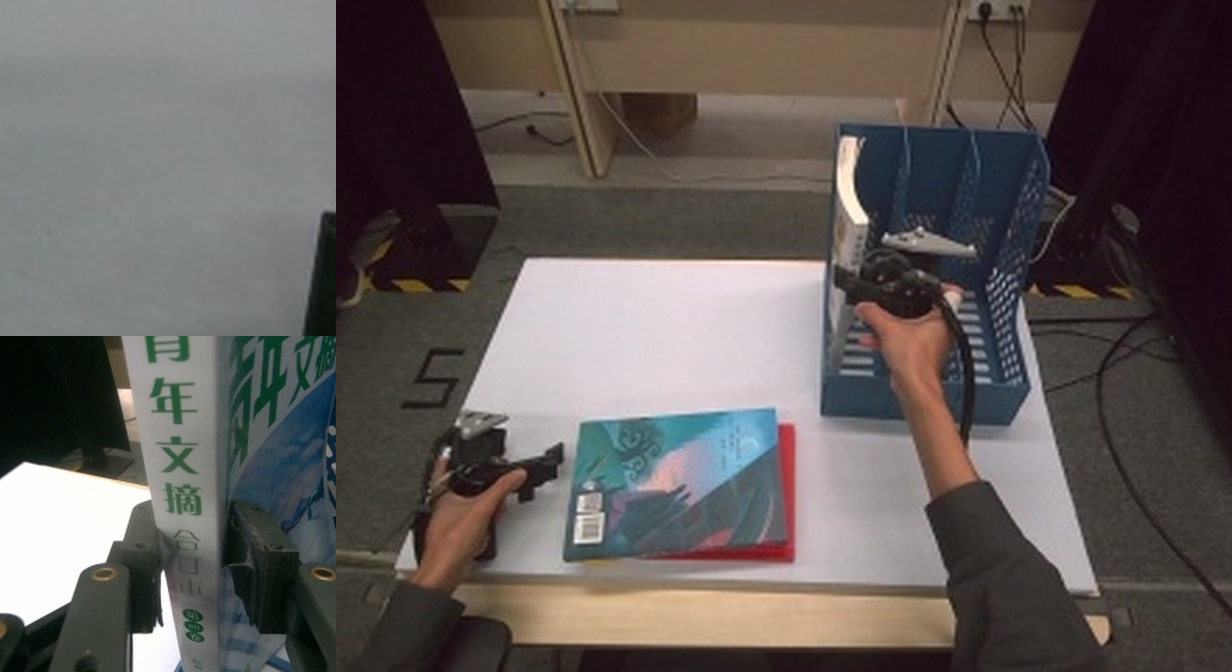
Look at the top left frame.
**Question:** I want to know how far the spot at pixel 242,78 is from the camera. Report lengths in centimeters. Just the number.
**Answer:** 14.7

